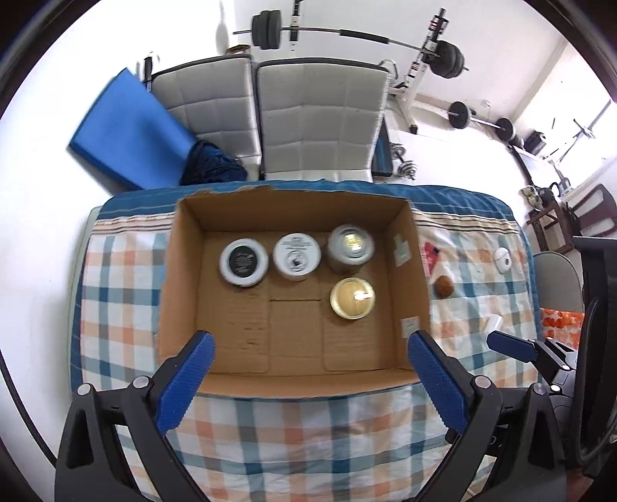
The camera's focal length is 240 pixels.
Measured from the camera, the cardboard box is 28.4 centimetres away.
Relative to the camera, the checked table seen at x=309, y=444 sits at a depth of 27.7 centimetres.
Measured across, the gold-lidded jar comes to 6.7 centimetres.
